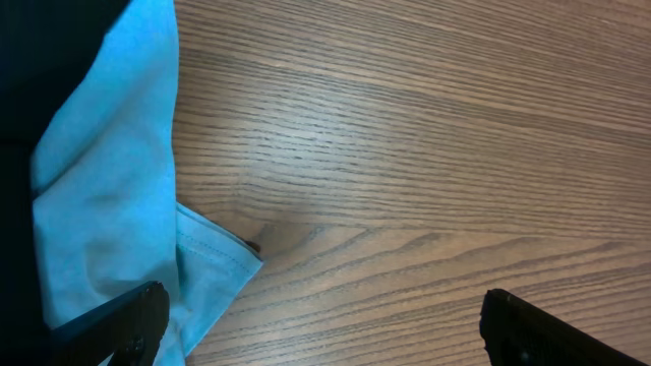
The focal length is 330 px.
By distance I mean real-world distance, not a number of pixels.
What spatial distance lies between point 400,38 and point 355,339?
197 millimetres

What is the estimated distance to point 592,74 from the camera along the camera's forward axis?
25.5 centimetres

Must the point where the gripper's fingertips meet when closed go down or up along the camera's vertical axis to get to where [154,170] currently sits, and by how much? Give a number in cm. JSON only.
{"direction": "up", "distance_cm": 4.1}

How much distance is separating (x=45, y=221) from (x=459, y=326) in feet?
0.857

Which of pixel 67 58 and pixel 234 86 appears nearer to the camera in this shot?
pixel 67 58

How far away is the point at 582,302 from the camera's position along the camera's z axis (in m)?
0.280

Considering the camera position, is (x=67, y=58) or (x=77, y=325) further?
(x=67, y=58)

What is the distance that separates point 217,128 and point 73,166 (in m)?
0.068

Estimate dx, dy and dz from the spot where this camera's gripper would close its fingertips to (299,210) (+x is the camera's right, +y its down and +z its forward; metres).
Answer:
(-0.015, -0.017, 0.104)

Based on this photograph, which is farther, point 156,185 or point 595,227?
point 595,227

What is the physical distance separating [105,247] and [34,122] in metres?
0.063

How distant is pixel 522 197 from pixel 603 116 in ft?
0.331

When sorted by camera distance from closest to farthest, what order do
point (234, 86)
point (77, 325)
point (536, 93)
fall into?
1. point (77, 325)
2. point (234, 86)
3. point (536, 93)

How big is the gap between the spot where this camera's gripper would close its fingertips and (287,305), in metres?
0.118

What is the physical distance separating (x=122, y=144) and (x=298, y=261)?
4.48 inches

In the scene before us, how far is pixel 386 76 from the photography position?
8.10 inches

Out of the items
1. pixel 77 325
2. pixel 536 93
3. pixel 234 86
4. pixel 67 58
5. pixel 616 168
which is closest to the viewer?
pixel 77 325

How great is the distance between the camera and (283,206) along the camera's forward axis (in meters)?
0.196

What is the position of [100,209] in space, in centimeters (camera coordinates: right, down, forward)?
(-10.9, 1.2, 15.7)

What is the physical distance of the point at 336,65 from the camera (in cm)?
19.6

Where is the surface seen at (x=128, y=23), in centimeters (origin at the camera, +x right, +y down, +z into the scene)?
(-9.5, -7.6, 15.6)

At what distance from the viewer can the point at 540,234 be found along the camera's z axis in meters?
0.257

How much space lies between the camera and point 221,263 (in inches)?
7.26

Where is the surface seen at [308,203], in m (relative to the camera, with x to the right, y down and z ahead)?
(-0.011, 0.012, 0.200)

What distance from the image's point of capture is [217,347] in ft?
0.635

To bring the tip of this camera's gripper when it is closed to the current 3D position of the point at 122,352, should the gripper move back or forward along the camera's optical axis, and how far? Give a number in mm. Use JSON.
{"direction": "back", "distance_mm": 17}

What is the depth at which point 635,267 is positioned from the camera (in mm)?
295
